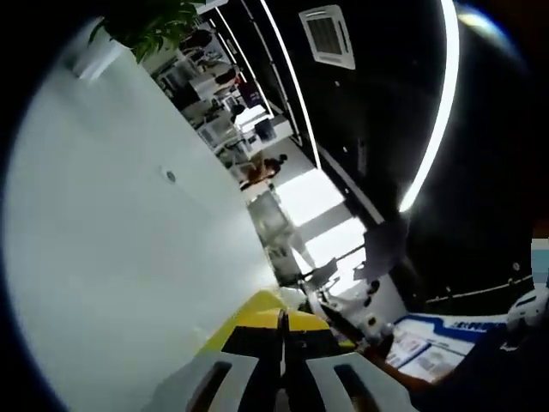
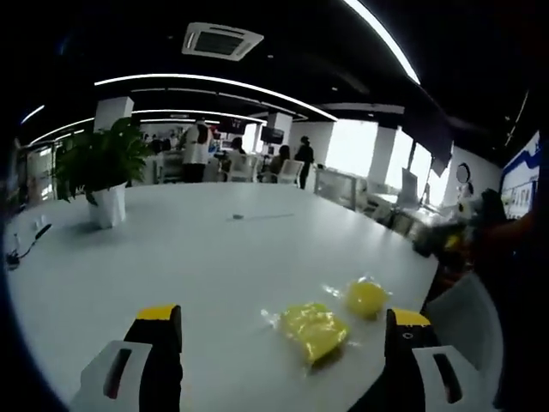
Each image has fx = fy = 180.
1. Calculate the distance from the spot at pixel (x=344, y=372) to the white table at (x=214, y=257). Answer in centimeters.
34 cm
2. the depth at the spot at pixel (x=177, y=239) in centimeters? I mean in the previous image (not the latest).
35 cm
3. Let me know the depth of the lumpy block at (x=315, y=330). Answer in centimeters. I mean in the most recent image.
21 cm
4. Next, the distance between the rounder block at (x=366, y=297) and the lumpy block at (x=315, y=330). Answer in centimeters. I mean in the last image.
13 cm
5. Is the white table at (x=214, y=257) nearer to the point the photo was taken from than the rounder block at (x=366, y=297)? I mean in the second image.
no
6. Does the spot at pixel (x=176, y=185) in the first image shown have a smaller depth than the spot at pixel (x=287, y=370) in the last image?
no
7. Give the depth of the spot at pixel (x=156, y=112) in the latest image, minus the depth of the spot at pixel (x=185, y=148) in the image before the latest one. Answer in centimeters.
362 cm
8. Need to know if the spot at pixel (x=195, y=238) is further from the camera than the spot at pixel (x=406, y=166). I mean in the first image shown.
no
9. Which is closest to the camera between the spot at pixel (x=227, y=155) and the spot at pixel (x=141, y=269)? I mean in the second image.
the spot at pixel (x=141, y=269)
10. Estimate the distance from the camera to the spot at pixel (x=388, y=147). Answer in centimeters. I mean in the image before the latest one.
251 cm
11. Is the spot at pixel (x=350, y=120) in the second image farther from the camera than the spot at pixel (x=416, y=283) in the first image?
yes
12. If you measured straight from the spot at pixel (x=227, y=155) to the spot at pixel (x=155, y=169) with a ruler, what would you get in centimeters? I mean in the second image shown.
125 cm
